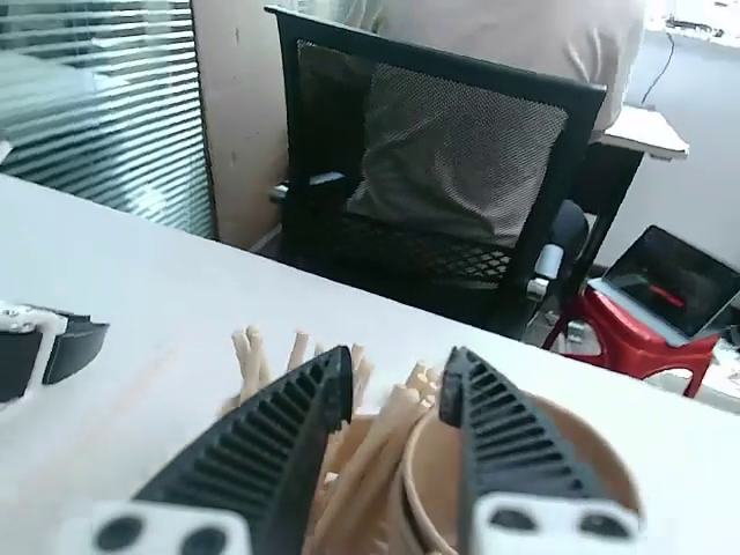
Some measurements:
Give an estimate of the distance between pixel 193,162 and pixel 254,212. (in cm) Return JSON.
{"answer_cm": 32.6}
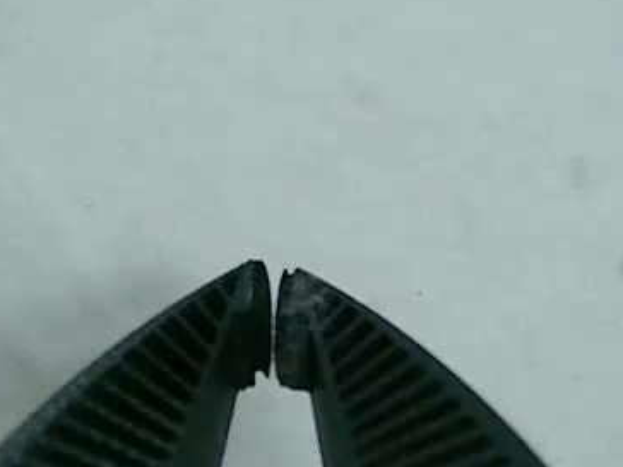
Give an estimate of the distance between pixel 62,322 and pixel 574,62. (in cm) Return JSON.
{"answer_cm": 11.9}
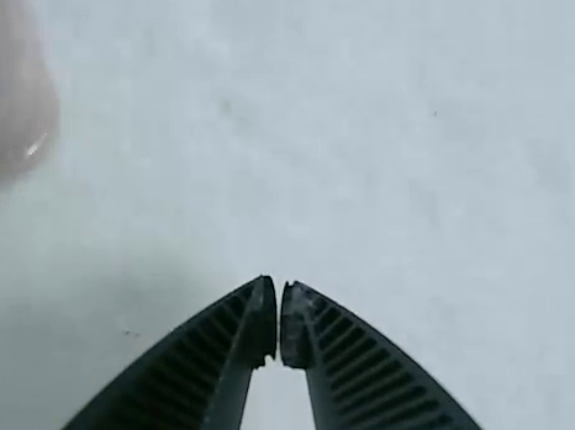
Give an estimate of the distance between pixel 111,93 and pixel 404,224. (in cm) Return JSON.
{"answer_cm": 9.5}
